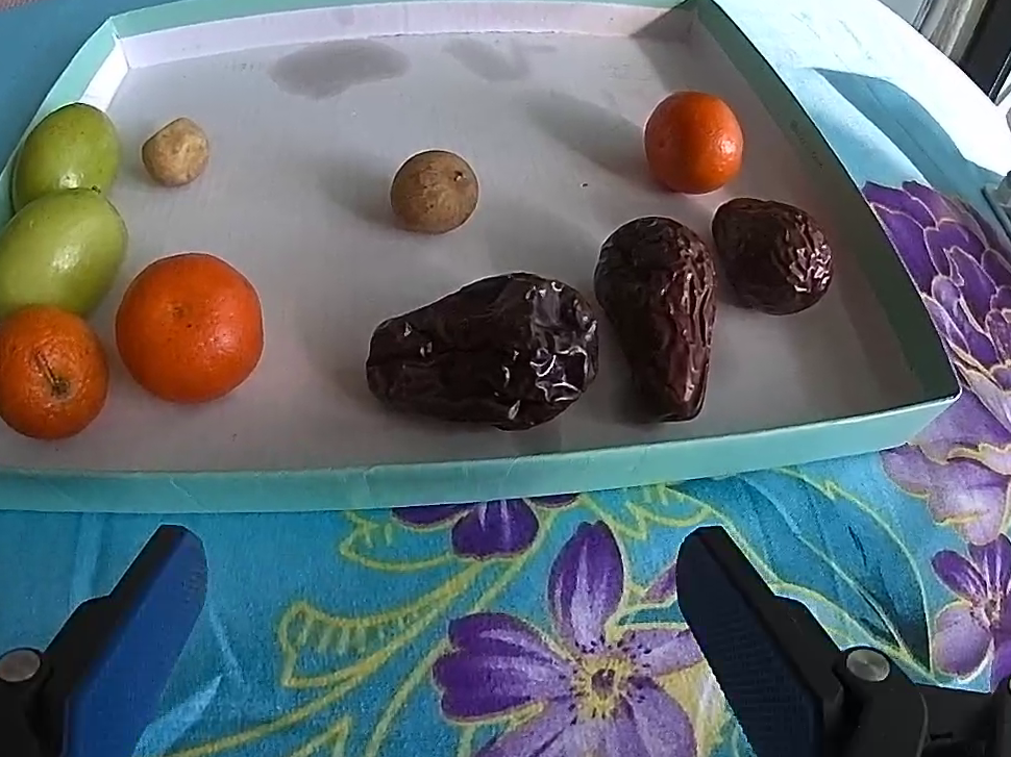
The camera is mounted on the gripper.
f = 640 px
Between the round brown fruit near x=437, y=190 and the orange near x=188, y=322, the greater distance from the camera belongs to the round brown fruit.
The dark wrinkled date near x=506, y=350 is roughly 35 mm across.
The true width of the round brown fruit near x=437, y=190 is 26 mm.
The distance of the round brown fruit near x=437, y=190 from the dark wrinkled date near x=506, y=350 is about 62 mm.
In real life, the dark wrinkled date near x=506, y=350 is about 53 mm long.
